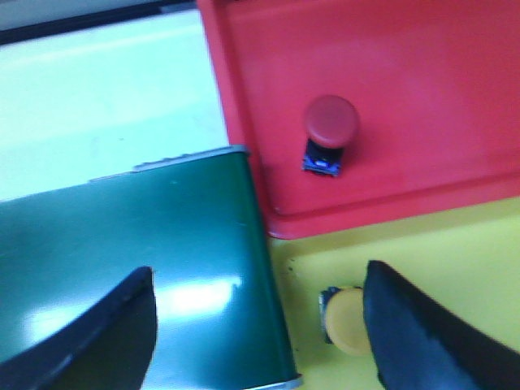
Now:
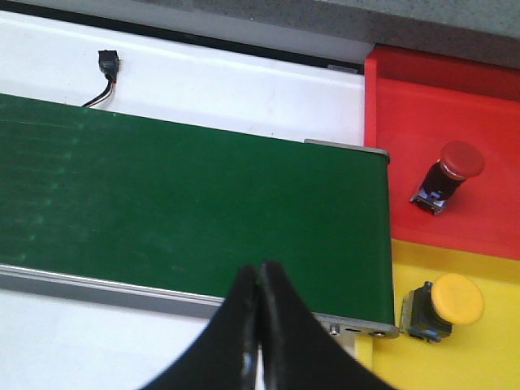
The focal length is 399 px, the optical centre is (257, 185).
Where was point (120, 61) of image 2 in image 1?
out of view
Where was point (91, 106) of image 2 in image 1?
out of view
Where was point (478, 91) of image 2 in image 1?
out of view
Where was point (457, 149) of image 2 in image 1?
[324, 111]
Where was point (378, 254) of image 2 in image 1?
[254, 297]
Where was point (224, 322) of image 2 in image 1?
on the gripper
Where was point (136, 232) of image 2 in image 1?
out of view
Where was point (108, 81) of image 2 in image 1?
out of view
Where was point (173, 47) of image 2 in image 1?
out of view
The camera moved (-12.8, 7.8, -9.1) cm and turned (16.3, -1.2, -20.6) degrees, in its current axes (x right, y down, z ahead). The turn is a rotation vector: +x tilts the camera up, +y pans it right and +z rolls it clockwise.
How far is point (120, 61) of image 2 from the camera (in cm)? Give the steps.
Match in image 1: out of view, so can't triangulate
Depth ≈ 48.0 cm
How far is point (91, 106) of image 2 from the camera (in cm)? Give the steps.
Match in image 1: out of view, so can't triangulate
Depth ≈ 43.7 cm
